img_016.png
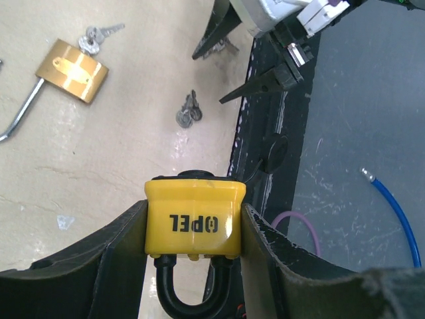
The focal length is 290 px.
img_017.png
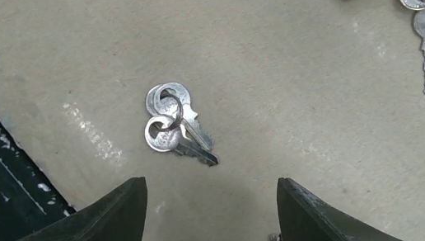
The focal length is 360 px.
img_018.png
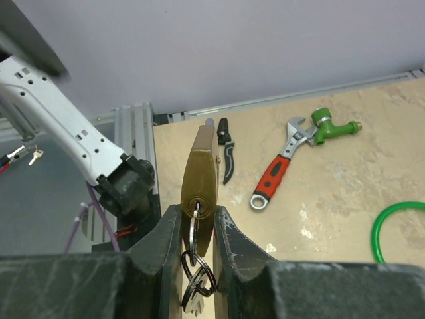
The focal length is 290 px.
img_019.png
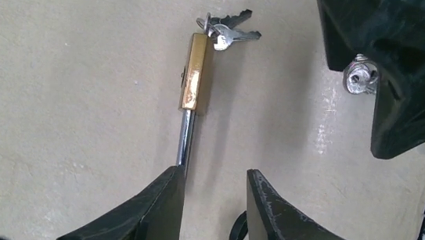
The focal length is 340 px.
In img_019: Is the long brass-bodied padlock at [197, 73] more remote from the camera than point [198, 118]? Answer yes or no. no
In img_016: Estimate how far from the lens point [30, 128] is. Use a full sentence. The range from the camera to point [30, 128] is 28.7 cm.
